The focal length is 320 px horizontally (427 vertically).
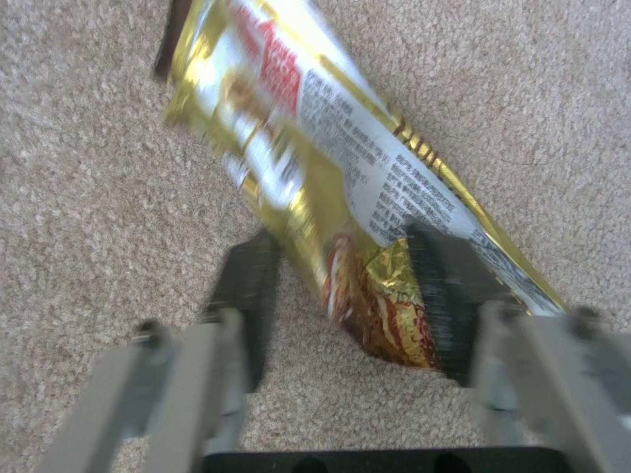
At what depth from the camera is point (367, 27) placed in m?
0.151

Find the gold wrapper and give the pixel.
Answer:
(329, 177)
